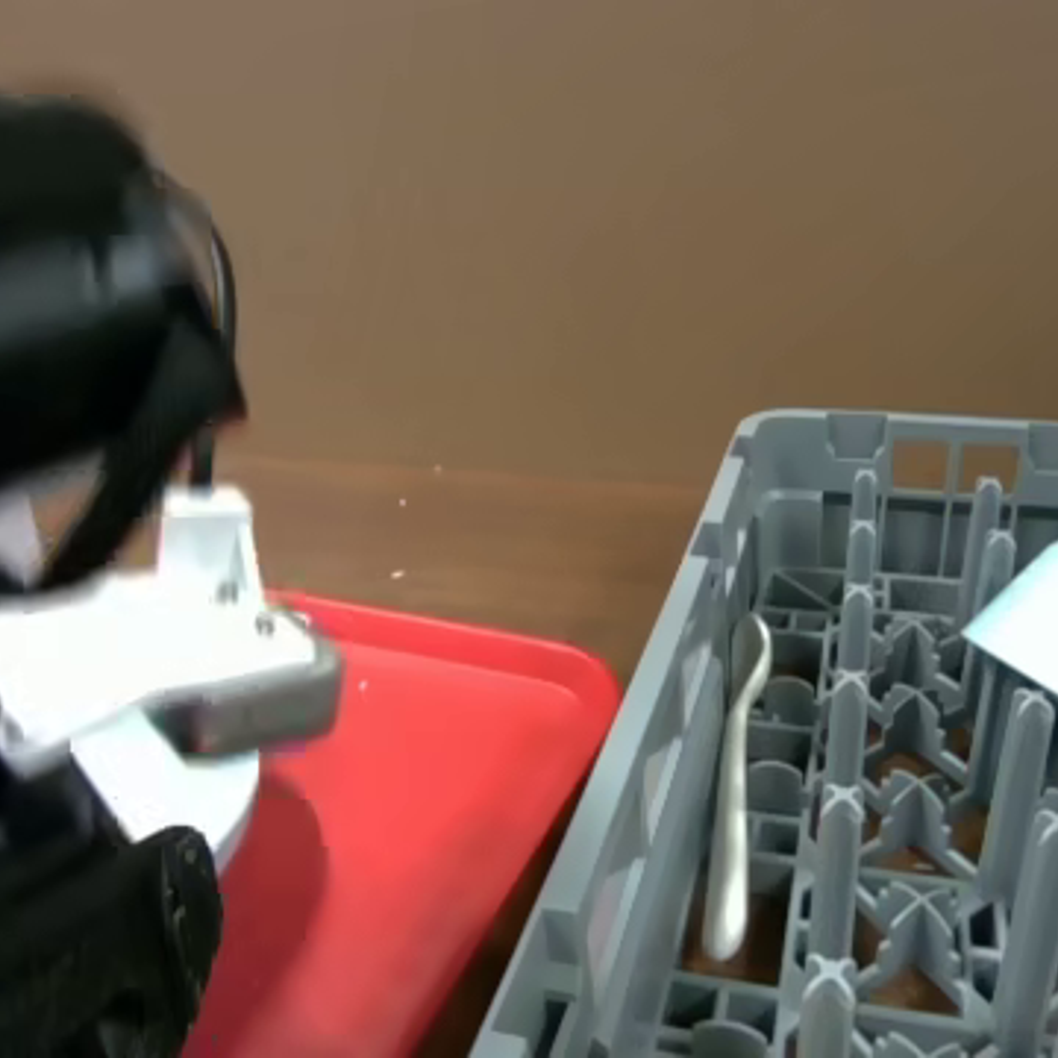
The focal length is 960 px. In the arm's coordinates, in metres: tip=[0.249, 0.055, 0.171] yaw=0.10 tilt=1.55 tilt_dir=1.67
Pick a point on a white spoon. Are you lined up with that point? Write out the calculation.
White spoon: at (733, 797)
Spot straight below the gripper: below the image
Error right in the image ≈ 0.017 m
Error up in the image ≈ 0.187 m
Image right, in the arm's axes = (cos(yaw), sin(yaw)) = (cos(0.10), sin(0.10)) = (0.995, 0.100)
Image up, in the arm's axes = (-sin(yaw), cos(yaw)) = (-0.100, 0.995)
Move = error right × image right + error up × image up = 0.017 × (0.995, 0.100) + 0.187 × (-0.100, 0.995) = (-0.002, 0.188) m
Goal = tip + move = (0.249, 0.055) + (-0.002, 0.188) = (0.247, 0.243) m
Distance to move = √((-0.002)² + 0.188²) = 0.188 m
Lined up (within 0.02 m)? 0.188 ≥ 0.02, so no
